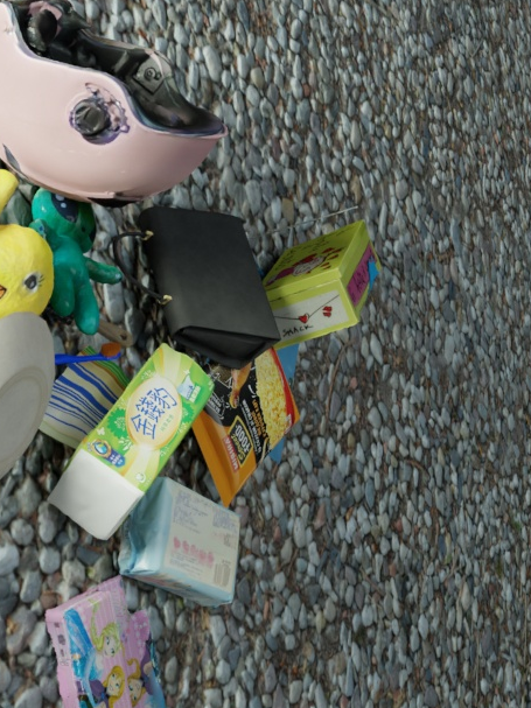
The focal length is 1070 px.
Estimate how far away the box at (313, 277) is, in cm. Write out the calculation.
Edges: (267, 298), (378, 261)
Real size: about 15.2 cm
Apparent size = sqrt((378 - 267)^2 + (298 - 261)^2) = 117 px
Depth = focal length * real size / apparent size = 1070 * 15.2 / 117 = 139.0 cm
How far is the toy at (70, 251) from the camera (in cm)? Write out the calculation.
Edges: (52, 192), (89, 335)
Real size: about 14.8 cm
Apparent size = sqrt((89 - 52)^2 + (335 - 192)^2) = 148 px
Depth = focal length * real size / apparent size = 1070 * 14.8 / 148 = 107.0 cm
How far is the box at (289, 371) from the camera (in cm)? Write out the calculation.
Edges: (278, 348), (276, 462)
Real size: about 14.9 cm
Apparent size = sqrt((278 - 276)^2 + (462 - 348)^2) = 114 px
Depth = focal length * real size / apparent size = 1070 * 14.9 / 114 = 139.9 cm
